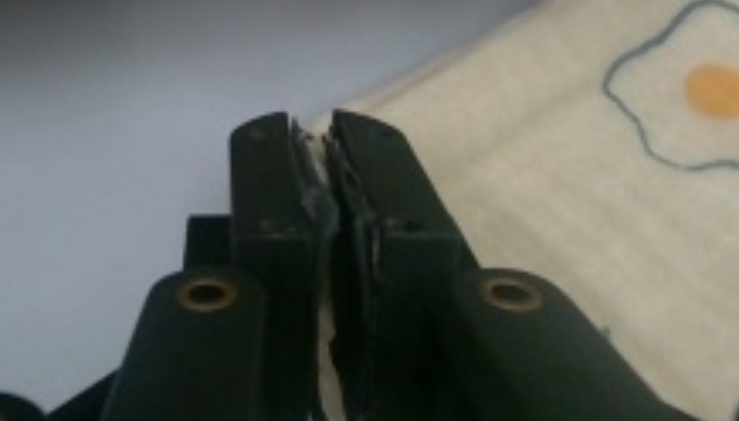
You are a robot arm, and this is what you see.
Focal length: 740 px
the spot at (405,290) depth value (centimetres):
7.9
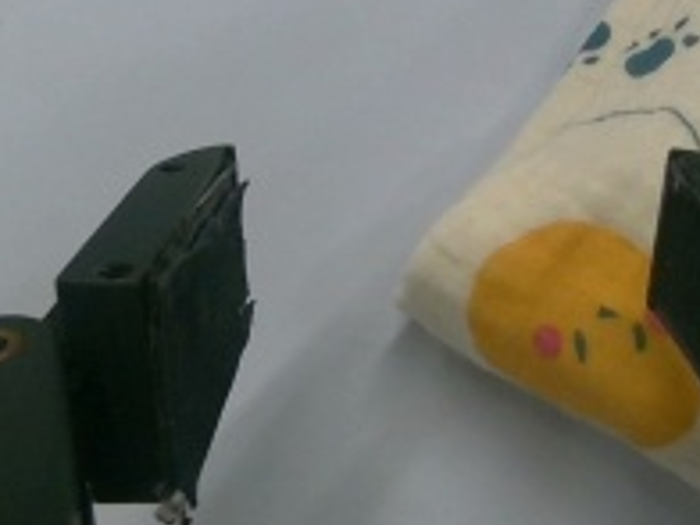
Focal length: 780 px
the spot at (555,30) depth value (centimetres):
18.0
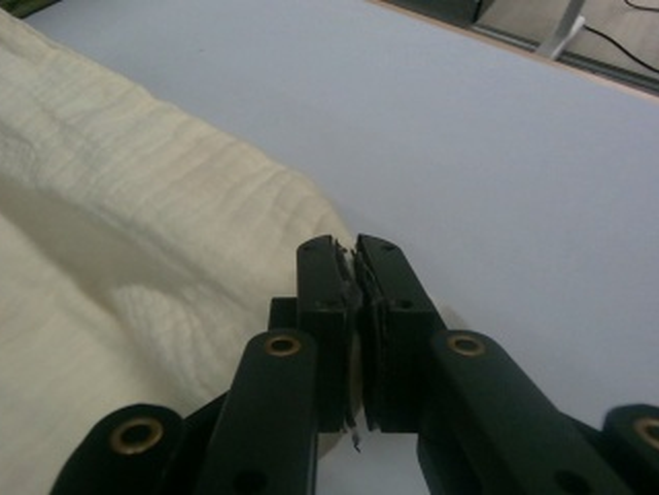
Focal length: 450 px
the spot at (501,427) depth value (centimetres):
5.6
